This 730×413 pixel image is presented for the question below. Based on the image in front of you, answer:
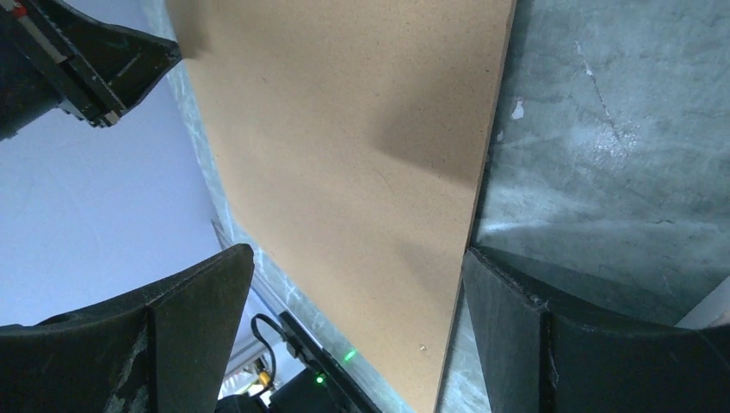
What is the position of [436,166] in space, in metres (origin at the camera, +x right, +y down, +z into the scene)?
(0.025, -0.015, 0.147)

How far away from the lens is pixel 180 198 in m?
0.51

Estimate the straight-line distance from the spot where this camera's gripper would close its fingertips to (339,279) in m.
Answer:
0.14

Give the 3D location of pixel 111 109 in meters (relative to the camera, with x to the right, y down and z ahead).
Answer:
(-0.183, -0.067, 0.261)

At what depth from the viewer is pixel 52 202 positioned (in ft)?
1.32

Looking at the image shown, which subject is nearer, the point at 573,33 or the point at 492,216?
the point at 573,33

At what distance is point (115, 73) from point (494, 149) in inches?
11.21

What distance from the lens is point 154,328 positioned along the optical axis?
81 millimetres

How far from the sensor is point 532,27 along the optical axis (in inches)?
3.82

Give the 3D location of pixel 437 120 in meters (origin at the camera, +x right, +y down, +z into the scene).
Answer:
(0.024, -0.031, 0.135)

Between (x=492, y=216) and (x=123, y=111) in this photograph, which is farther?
(x=123, y=111)

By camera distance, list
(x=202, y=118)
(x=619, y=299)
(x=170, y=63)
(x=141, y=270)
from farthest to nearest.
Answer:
(x=141, y=270)
(x=202, y=118)
(x=170, y=63)
(x=619, y=299)

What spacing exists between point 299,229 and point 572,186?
22.5cm

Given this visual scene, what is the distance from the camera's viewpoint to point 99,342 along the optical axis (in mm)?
65

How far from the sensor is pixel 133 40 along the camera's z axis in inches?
10.97

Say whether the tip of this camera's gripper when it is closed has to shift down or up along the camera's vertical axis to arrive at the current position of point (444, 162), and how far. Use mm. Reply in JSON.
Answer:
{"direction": "up", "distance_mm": 35}

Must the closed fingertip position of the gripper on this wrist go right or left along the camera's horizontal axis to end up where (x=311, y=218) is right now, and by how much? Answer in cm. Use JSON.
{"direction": "left", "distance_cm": 3.8}

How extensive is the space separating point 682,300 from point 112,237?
54.9cm

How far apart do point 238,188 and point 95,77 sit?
0.522ft

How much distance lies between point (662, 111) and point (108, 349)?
124mm

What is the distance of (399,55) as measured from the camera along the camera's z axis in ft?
0.44

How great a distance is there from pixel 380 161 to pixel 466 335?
9.6cm

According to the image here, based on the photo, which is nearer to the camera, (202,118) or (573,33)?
(573,33)

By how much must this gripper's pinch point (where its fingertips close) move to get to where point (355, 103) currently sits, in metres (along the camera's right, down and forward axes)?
(-0.001, -0.064, 0.018)

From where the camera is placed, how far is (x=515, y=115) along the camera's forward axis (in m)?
0.11

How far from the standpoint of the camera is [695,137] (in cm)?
8.1

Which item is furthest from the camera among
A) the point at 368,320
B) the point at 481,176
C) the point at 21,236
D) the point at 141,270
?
the point at 141,270
